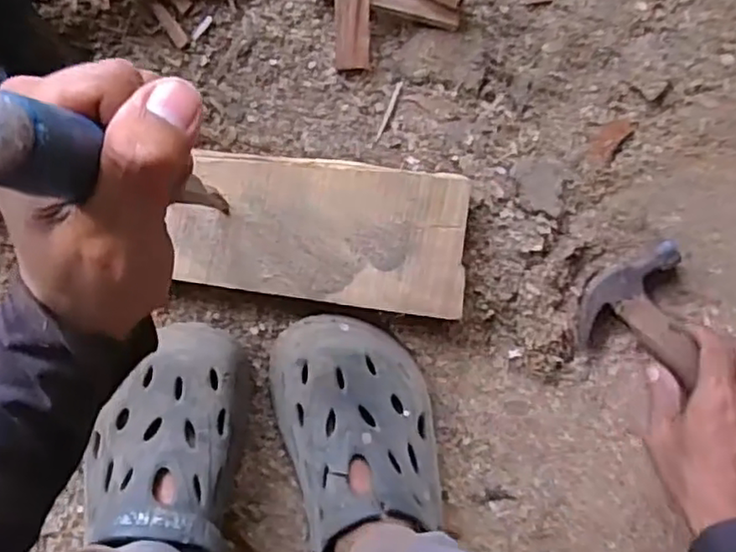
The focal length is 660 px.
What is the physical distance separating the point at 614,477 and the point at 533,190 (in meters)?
0.256

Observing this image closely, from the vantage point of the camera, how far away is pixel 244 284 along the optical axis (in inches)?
19.96

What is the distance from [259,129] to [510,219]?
0.723 feet

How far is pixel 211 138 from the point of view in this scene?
1.745 feet

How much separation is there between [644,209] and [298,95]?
30.3cm

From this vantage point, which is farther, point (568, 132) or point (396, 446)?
point (568, 132)

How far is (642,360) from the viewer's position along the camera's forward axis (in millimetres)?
590

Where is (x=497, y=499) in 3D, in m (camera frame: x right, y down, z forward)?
(0.107, 0.191, 0.582)

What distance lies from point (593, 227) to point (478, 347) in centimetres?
14.1

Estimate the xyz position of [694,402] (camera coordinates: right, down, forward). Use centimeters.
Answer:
(23.7, 9.4, 52.3)

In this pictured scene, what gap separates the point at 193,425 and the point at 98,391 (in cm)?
22.8

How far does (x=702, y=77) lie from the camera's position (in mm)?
589

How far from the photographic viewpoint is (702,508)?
1.603 ft

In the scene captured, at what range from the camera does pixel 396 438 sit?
517 millimetres

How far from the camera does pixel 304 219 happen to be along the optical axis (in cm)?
51.0

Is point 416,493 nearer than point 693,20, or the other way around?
point 416,493

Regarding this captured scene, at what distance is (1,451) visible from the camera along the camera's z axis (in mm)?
233

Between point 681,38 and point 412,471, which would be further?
point 681,38

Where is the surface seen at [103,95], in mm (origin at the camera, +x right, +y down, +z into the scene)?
(-79, -54, 188)

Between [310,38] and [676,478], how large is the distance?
435mm

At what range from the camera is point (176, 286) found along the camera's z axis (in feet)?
1.721
